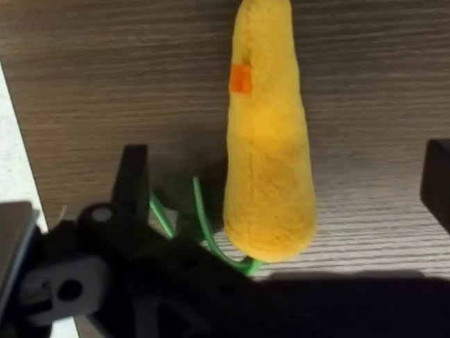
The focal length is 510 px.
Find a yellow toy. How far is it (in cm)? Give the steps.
Location: (270, 140)
Edge pixels: (234, 24), (262, 264)
Span in pixels = sqrt((262 - 234)**2 + (264 - 24)**2) = 242 px
Real span ~ 8.6 cm
Distance = focal length * real span / span in pixels = 510 * 8.6 / 242 = 18.1 cm
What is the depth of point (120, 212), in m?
0.115
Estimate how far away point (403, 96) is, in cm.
21.2
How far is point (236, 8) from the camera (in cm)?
20.2
